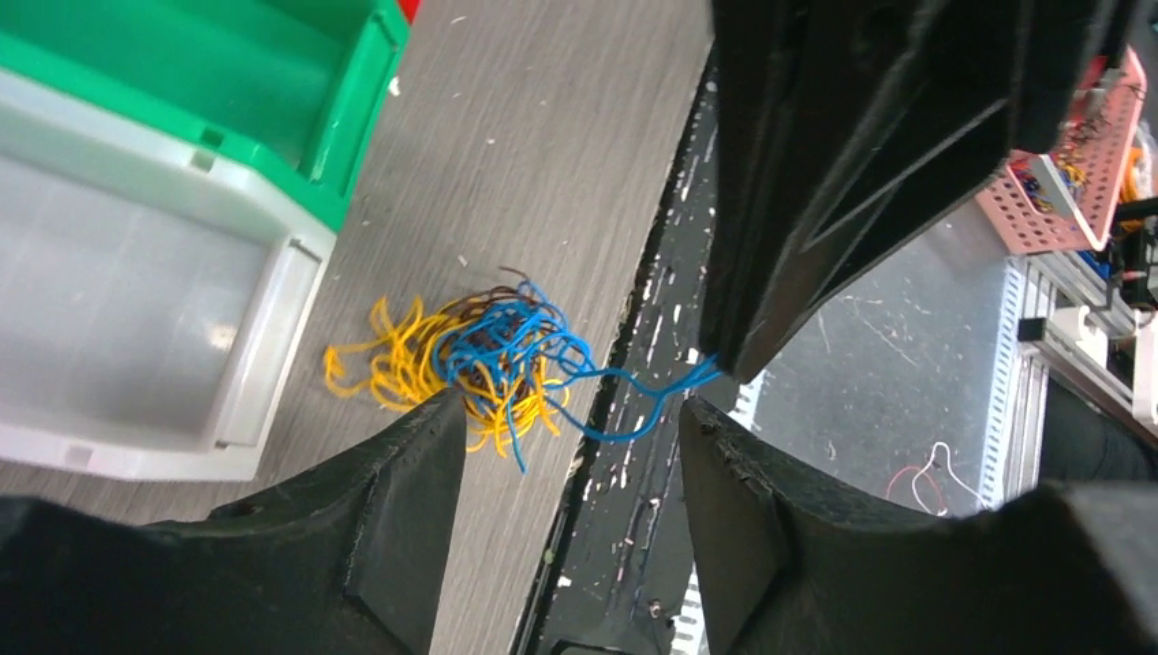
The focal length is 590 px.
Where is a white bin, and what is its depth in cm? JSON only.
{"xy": [167, 255], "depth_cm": 27.4}
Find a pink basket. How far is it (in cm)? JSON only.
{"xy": [1035, 232], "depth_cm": 64.0}
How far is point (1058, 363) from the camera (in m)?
0.70
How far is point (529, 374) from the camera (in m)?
0.34
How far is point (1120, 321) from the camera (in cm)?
79.0
